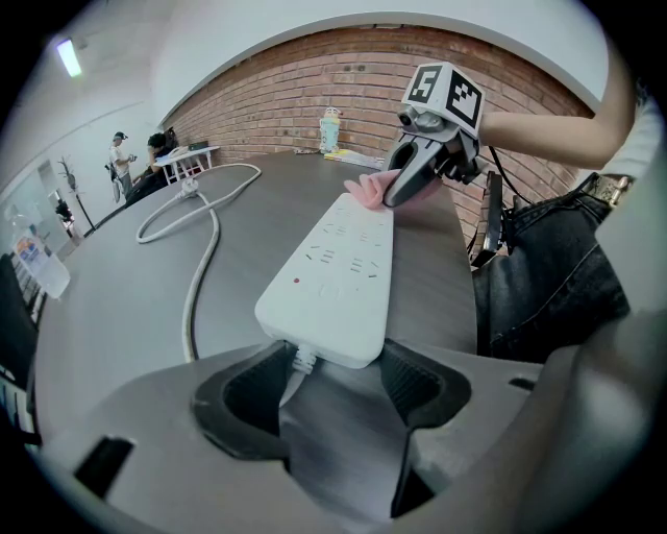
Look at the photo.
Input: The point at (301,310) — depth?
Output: Roughly 0.095 metres from the viewpoint.
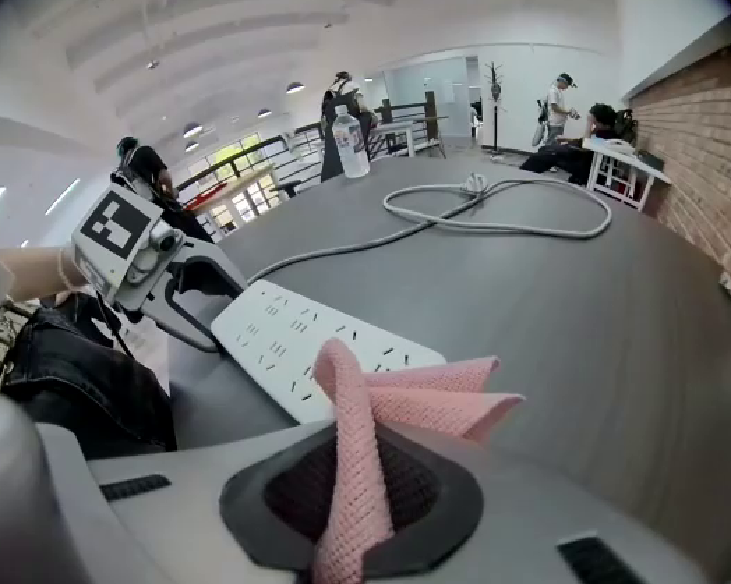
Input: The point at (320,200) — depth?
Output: Roughly 0.503 metres from the viewpoint.
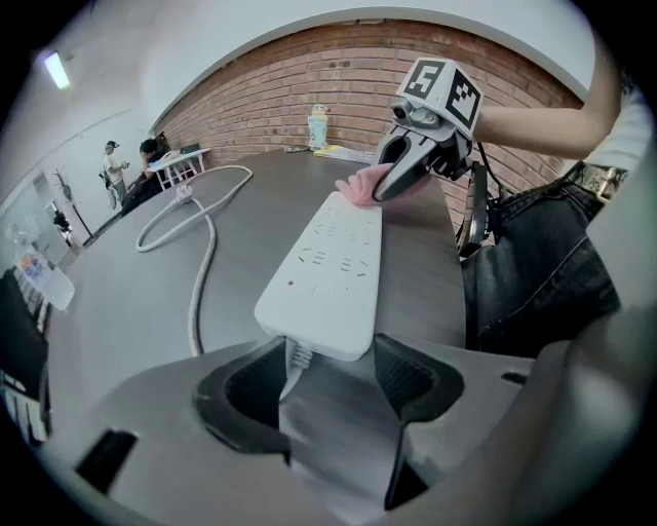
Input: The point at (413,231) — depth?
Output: Roughly 0.233 metres from the viewpoint.
